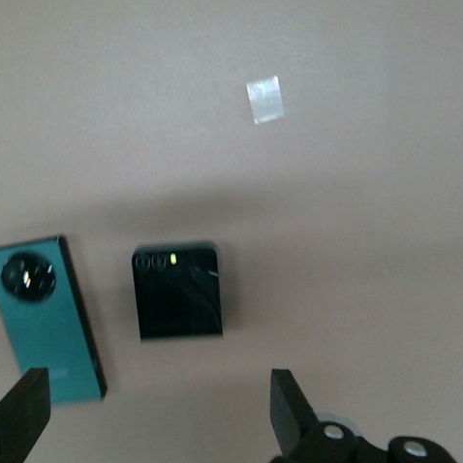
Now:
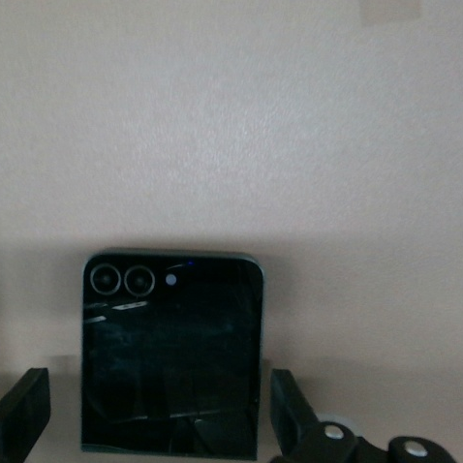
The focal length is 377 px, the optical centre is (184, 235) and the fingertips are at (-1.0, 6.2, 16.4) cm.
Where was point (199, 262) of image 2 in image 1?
[185, 251]
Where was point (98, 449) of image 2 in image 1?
[148, 339]
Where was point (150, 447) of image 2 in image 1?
[173, 335]
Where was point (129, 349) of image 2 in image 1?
[158, 293]
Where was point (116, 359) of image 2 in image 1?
[152, 297]
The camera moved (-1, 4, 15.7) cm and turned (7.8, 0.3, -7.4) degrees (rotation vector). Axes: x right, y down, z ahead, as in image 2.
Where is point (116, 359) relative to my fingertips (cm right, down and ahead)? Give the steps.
In image 1: (152, 297)
Lens distortion: small
Without the rotation = (152, 297) rotated by (-7.8, -0.3, 7.4) degrees = (138, 346)
Parallax in x = 138 − 116 = 22 px
Pixels from centre = 138 − 184 = -46 px
Depth = (focal length × move right − pixels from centre × move ahead) ÷ parallax = (377 × (-1) − (-46) × 15.7) ÷ 22 = (-377 − (-722.2)) ÷ 22 = 345.2 ÷ 22 = 15.7 cm
Right of the camera = (x − centre x) × depth ÷ focal length = (116 − 184) × 15.7 ÷ 377 = -2.8 cm
Down from the camera = (y − centre y) × depth ÷ focal length = (359 − 235) × 15.7 ÷ 377 = 5.2 cm
Offset = (right, down, depth) − fingertips = (-2.8, 5.2, 15.7) − (-1.0, 6.2, 16.4) = (-1.8, -1.0, -0.7) cm
Is that point where the fingertips would close? maybe
